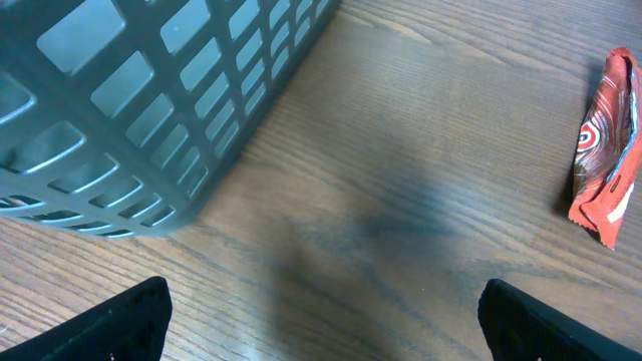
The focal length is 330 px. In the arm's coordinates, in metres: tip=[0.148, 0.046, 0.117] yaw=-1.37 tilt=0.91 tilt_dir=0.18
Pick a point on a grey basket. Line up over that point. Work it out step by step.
Grey basket: at (130, 75)
Spot straight below the gripper: (316, 320)
Gap right in the image: about -0.077 m
Gap up in the image: about 0.084 m
Image right, in the arm's axes = (cos(yaw), sin(yaw)) = (cos(-1.37), sin(-1.37)) = (0.199, -0.980)
Image up, in the arm's axes = (-sin(yaw), cos(yaw)) = (0.980, 0.199)
Move = gap right * image right + gap up * image up = -0.077 * (0.199, -0.980) + 0.084 * (0.980, 0.199) = (0.067, 0.092) m
New position = tip + move = (0.148, 0.046) + (0.067, 0.092) = (0.215, 0.138) m
Length of the move = sqrt(0.067^2 + 0.092^2) = 0.114 m
Lined up to begin with (within 0.02 m)? 0.114 >= 0.02, so no
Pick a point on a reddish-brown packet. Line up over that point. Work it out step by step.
Reddish-brown packet: at (609, 143)
Spot straight below the gripper: (316, 320)
Gap right in the image: about 0.218 m
Gap up in the image: about 0.121 m
Image right, in the arm's axes = (cos(yaw), sin(yaw)) = (cos(-1.37), sin(-1.37)) = (0.199, -0.980)
Image up, in the arm's axes = (-sin(yaw), cos(yaw)) = (0.980, 0.199)
Move = gap right * image right + gap up * image up = 0.218 * (0.199, -0.980) + 0.121 * (0.980, 0.199) = (0.162, -0.190) m
New position = tip + move = (0.148, 0.046) + (0.162, -0.190) = (0.310, -0.144) m
Length of the move = sqrt(0.162^2 + (-0.190)^2) = 0.250 m
Lined up to begin with (within 0.02 m)? 0.250 >= 0.02, so no
